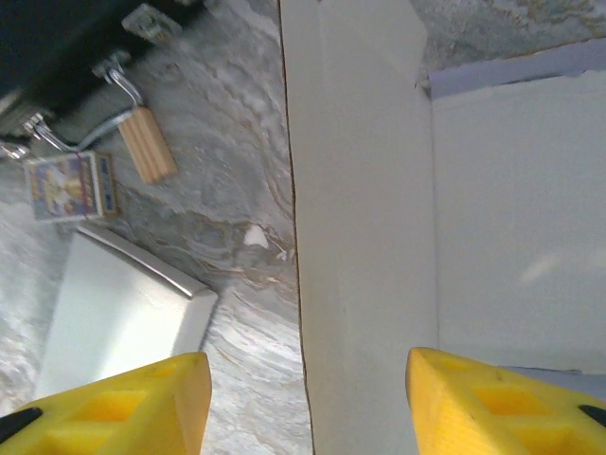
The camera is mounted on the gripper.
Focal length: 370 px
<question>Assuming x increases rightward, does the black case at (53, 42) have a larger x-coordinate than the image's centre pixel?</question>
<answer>no</answer>
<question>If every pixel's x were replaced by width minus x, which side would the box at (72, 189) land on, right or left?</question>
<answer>right</answer>
